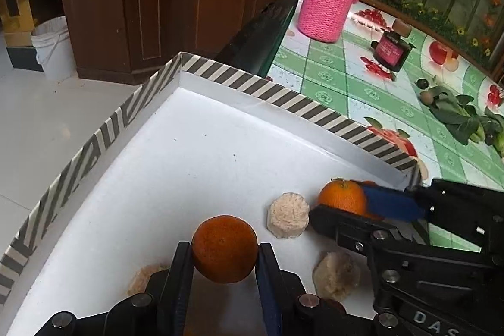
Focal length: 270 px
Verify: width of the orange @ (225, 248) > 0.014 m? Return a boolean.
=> true
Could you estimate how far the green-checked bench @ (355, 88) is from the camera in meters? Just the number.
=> 0.295
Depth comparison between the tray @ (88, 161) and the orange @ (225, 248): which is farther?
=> tray
